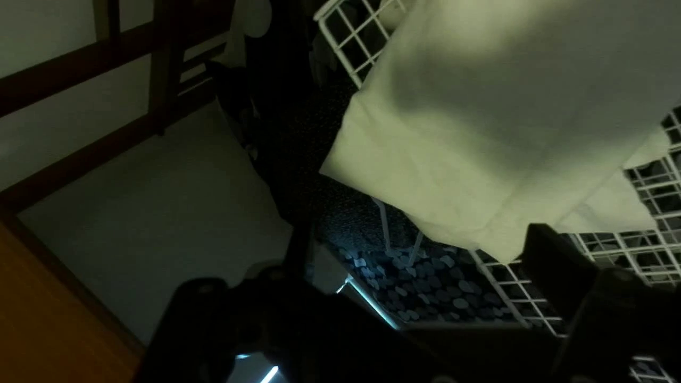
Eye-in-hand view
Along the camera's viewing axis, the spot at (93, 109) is 1.021 m out.
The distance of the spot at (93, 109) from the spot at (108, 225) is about 0.341 m.
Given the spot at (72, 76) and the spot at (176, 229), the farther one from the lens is the spot at (176, 229).
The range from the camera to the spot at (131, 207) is 1.192 m.
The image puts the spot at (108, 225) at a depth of 1.150 m.
